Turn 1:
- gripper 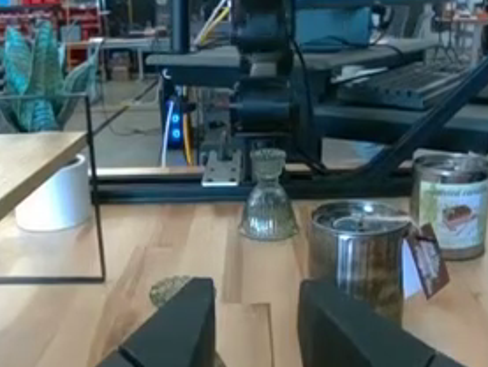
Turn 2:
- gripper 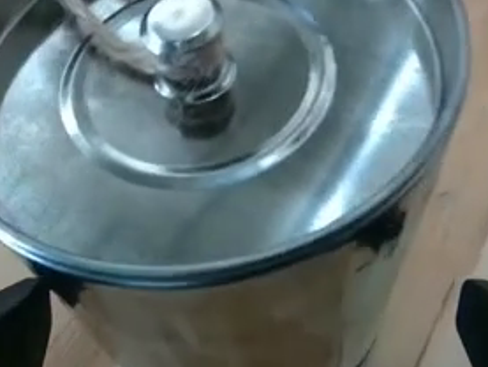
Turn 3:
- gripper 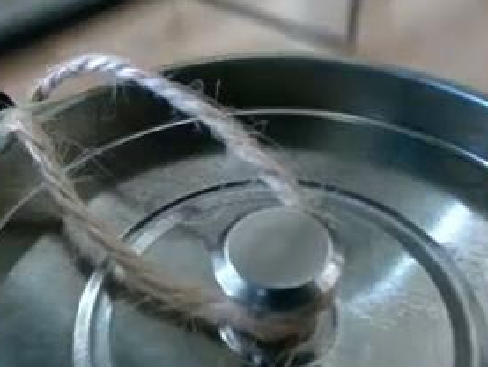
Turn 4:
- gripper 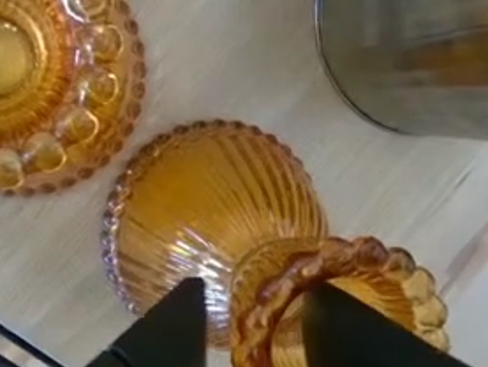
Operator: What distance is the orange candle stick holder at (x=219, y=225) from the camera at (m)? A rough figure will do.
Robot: ~0.13 meters
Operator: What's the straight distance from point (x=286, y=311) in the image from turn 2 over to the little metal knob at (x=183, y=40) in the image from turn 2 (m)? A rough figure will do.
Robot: ~0.04 meters
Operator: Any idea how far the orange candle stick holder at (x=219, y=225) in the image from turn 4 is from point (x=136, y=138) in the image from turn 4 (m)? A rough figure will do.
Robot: ~0.05 meters
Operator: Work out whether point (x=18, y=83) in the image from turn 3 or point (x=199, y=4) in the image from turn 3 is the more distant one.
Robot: point (x=199, y=4) in the image from turn 3
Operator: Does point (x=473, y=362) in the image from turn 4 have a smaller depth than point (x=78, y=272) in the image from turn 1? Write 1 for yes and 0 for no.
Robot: 1
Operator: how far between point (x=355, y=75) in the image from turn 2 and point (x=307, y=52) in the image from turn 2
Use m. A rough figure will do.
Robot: ~0.01 meters
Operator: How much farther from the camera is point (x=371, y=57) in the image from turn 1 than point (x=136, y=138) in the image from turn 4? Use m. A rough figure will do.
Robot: 0.91 meters
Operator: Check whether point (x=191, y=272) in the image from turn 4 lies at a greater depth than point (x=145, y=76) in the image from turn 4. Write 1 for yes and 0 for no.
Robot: 0
